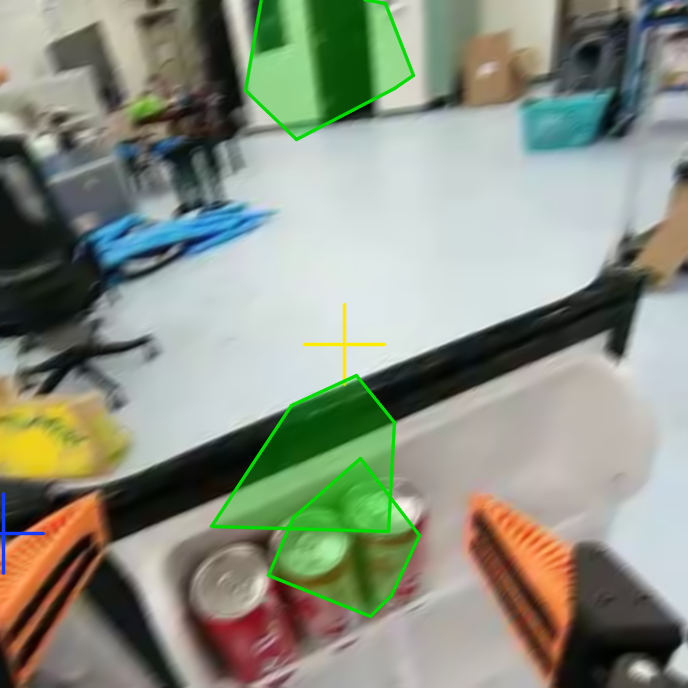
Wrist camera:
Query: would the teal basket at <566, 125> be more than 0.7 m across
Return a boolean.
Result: false
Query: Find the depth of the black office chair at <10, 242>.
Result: about 1.56 m
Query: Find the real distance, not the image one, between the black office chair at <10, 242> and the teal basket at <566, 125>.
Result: about 3.83 m
